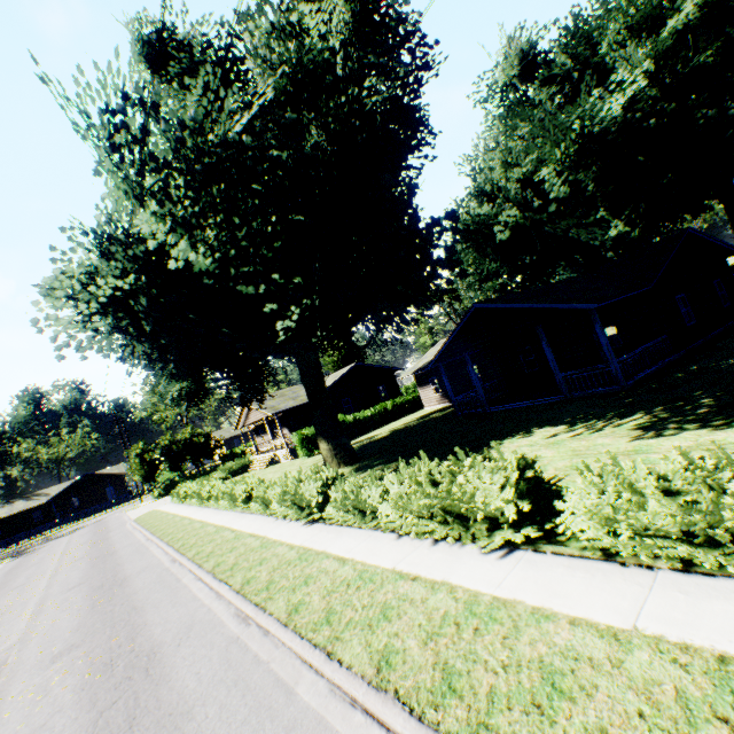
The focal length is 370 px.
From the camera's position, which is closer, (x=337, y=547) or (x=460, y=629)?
(x=460, y=629)

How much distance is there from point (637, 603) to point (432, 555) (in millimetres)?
3385

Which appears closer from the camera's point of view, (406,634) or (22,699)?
(406,634)

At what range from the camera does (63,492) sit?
5925 centimetres

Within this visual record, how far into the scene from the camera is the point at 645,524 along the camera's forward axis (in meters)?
4.69

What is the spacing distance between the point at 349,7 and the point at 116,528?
35808 millimetres

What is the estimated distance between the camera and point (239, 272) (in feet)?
43.3

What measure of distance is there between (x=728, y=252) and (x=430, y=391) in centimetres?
2150

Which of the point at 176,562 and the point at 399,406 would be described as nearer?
the point at 176,562

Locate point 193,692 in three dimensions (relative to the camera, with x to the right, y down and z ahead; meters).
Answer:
(-2.65, 4.96, 5.60)

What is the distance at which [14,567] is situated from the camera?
1104 inches

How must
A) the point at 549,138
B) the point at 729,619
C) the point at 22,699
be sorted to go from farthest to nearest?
the point at 549,138 > the point at 22,699 > the point at 729,619

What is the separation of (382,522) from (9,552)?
58.4 meters

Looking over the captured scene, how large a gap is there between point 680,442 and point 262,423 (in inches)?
1792

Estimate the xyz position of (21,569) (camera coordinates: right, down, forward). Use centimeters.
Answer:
(-2411, 1412, 2559)

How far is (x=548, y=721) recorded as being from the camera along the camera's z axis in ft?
10.7

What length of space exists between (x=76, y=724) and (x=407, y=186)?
14162 millimetres

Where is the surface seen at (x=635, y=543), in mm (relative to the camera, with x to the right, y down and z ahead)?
(3627, 2374, 4949)

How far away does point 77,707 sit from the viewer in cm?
630

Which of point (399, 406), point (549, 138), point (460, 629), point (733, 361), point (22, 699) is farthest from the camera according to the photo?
point (399, 406)

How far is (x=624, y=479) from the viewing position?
514cm

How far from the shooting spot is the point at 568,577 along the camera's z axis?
197 inches

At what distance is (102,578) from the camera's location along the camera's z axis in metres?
14.7
